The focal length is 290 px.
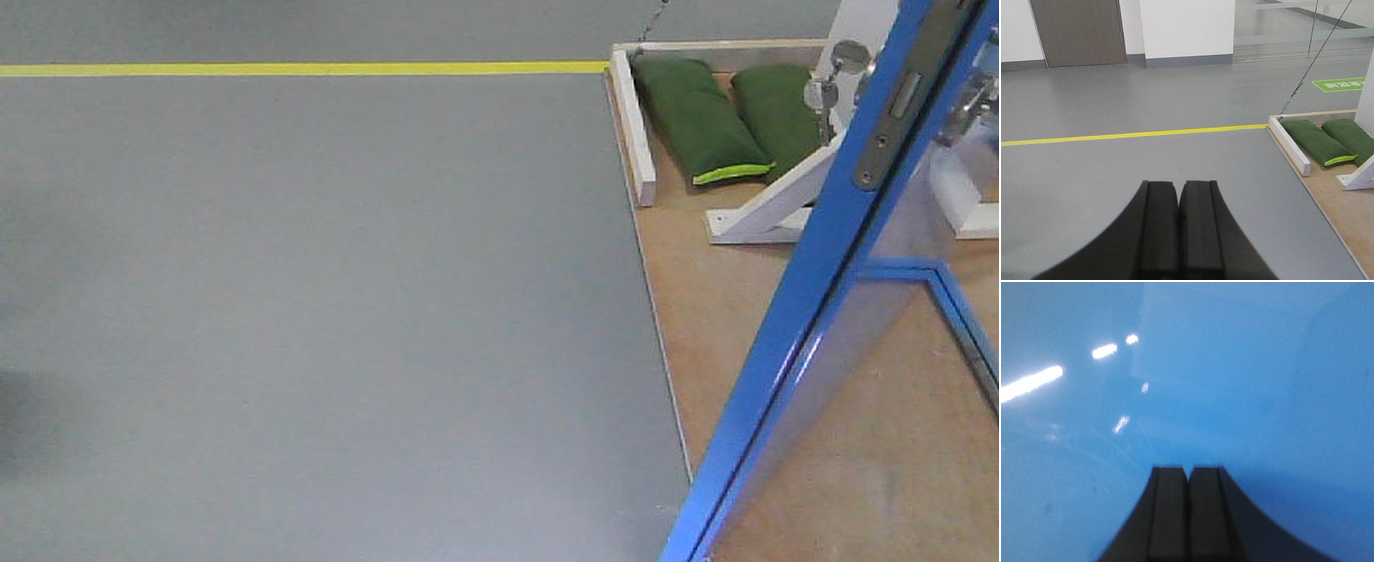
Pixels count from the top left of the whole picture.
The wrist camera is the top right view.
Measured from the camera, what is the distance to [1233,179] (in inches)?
58.01

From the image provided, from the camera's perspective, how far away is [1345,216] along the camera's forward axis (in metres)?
1.214

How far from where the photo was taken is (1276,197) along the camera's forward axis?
134.7cm

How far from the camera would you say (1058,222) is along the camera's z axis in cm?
128.3

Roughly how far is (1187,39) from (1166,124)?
1370 mm

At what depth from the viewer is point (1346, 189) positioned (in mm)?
1340

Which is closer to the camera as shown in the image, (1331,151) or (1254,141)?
(1331,151)

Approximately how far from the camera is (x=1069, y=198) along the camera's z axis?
4.658 feet

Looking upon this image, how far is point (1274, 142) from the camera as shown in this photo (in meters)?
1.755

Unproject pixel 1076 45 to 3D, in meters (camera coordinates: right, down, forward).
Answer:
(-1.164, -0.908, 3.239)

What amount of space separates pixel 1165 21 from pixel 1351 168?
220.3cm

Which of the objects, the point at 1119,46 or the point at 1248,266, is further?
the point at 1119,46

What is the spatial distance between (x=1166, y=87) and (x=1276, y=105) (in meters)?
0.986

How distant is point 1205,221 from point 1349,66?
129.08 inches

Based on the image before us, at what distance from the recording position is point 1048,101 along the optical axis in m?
2.481

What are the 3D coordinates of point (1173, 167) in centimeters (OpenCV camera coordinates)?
(-3.8, 22.7, 158.4)

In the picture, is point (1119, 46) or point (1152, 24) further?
point (1119, 46)
